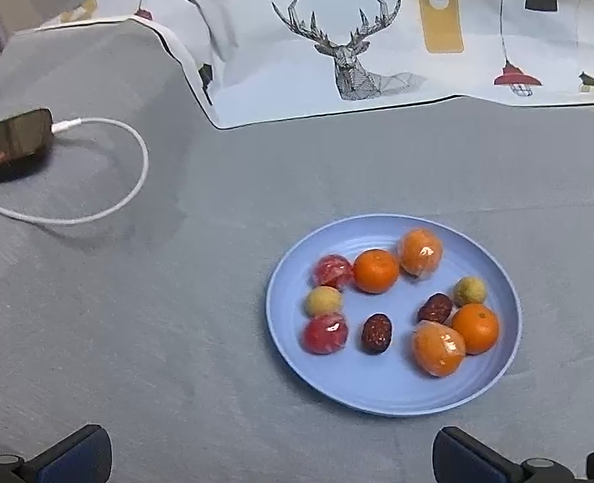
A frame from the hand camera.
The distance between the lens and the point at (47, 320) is 0.26 m.
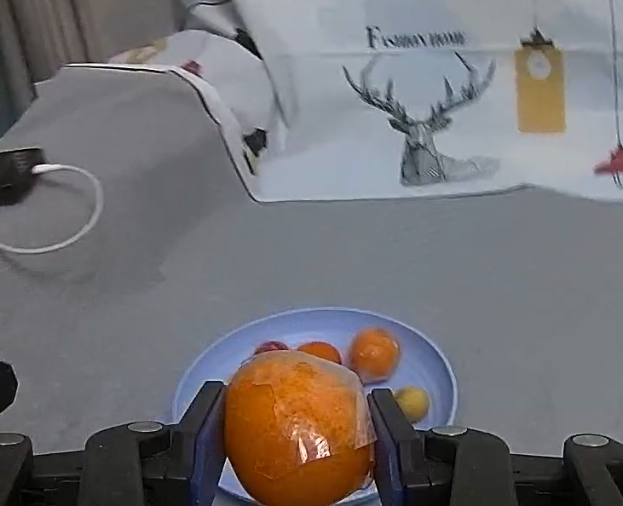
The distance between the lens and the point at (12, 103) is 1.00 m.
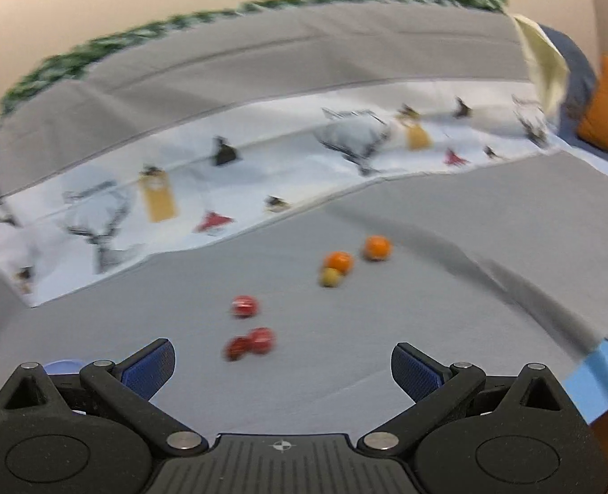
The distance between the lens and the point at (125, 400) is 0.06 m.
